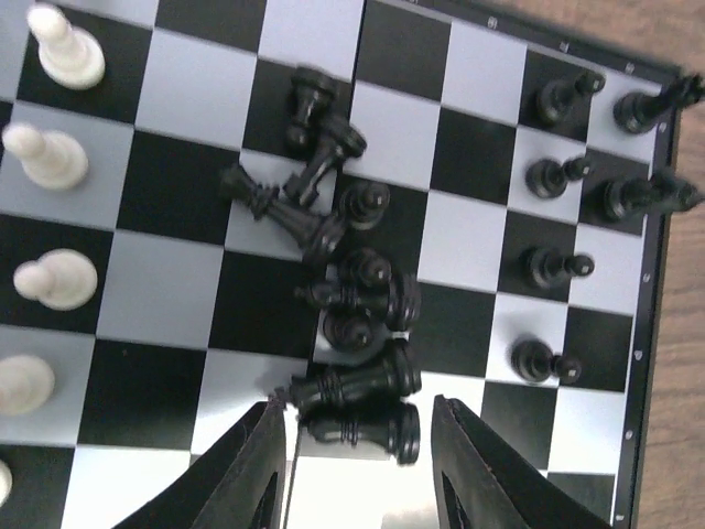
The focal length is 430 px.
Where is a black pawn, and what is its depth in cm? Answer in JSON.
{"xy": [342, 142], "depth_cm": 12.9}
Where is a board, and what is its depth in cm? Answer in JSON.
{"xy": [194, 325], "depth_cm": 13.2}
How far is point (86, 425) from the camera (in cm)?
12.4
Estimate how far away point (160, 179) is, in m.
0.131
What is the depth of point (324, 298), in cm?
13.0
